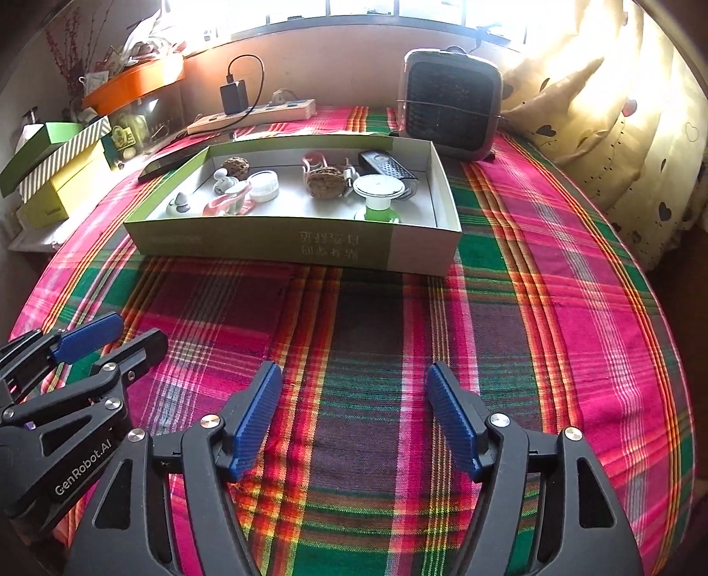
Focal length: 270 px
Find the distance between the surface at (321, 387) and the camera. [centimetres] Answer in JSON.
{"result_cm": 12.1}
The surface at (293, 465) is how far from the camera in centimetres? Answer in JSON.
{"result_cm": 9.7}
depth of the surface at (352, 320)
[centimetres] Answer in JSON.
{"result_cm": 14.3}
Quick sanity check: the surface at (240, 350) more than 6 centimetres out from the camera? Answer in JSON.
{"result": true}
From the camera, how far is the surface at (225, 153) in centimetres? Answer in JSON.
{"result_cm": 24.6}
